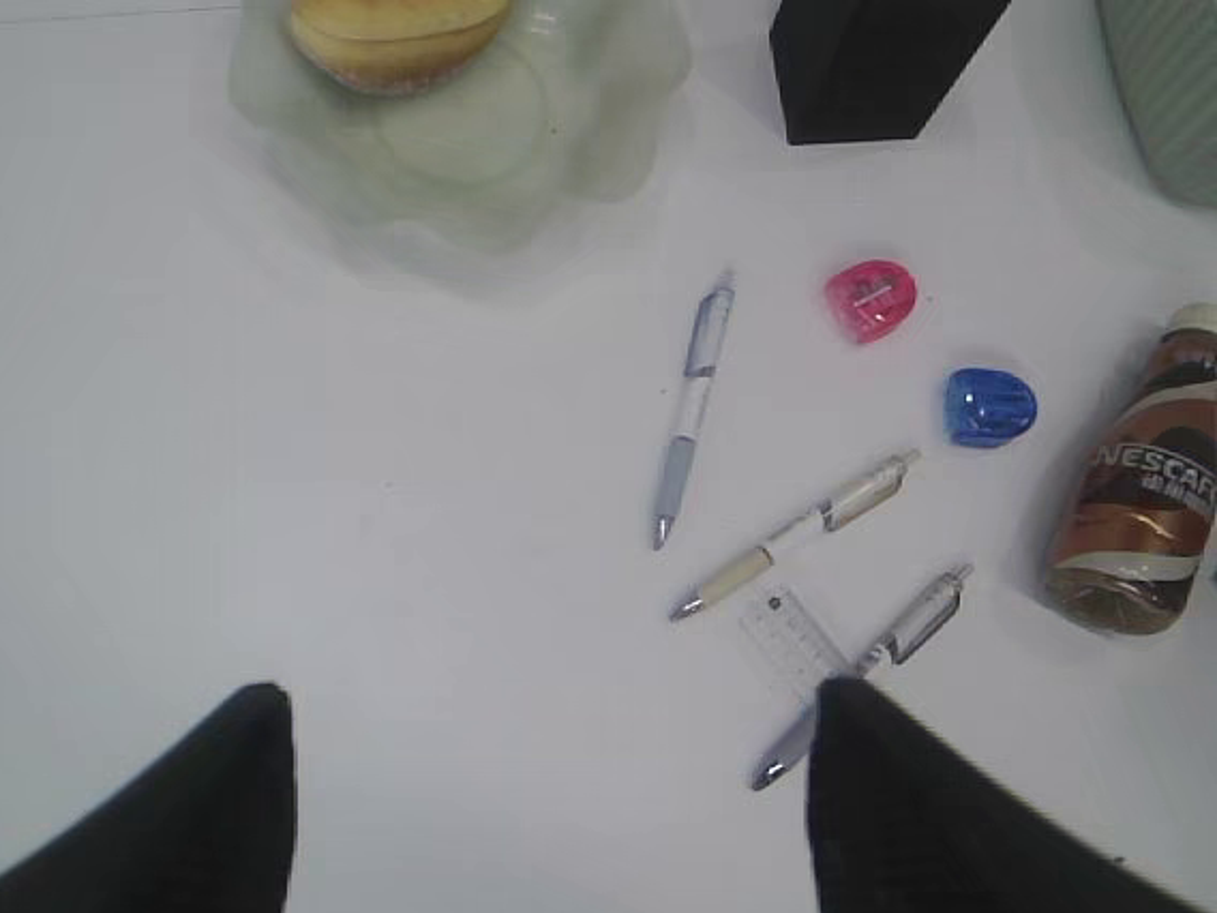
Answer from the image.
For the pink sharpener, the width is 4.0 cm.
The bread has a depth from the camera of 49.9 cm.
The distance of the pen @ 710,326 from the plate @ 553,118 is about 14.0 cm.
